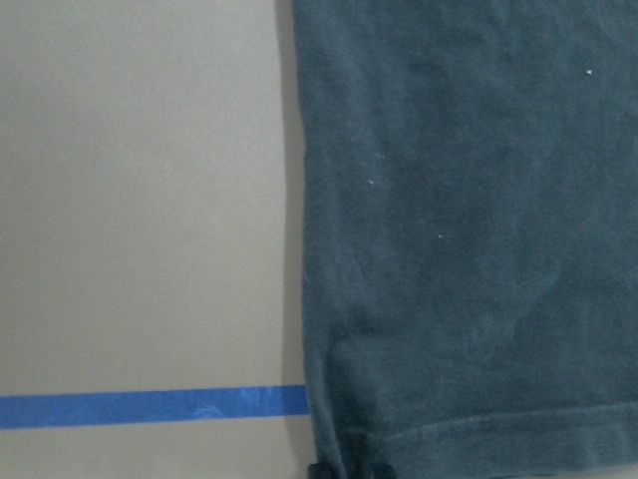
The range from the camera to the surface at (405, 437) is 15.7 cm.
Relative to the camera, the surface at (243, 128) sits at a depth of 16.2 cm.
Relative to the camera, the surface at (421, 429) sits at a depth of 16.0 cm.
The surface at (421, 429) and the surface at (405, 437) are 0.7 cm apart.
